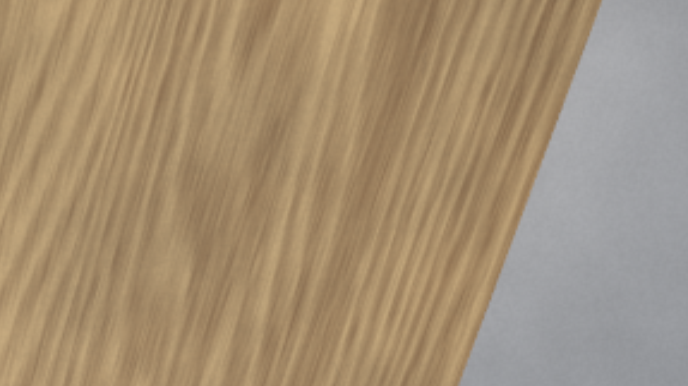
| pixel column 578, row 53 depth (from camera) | 19.6 centimetres |
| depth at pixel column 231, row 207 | 20.2 centimetres |
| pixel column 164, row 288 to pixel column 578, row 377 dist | 8.3 centimetres |
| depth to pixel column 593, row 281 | 20.4 centimetres |
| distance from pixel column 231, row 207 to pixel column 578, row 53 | 7.1 centimetres |
